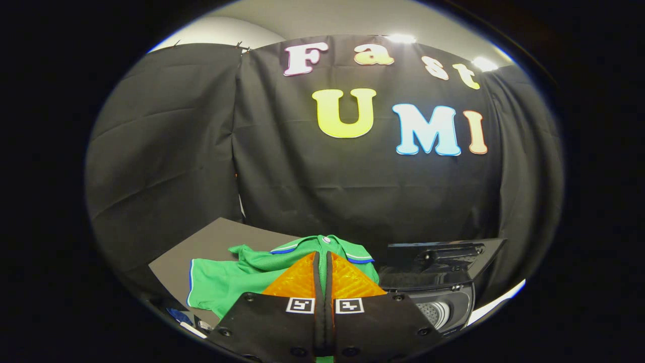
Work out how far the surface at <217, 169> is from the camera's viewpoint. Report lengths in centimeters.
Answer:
It's roughly 72.1cm from the lens.
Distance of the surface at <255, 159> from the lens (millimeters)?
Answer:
837mm from the camera.
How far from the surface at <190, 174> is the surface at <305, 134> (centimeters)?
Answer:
They're about 62.3cm apart.
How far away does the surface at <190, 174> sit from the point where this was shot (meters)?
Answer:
About 0.576m.
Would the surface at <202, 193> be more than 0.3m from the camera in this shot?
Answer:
yes
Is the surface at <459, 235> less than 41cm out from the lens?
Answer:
no
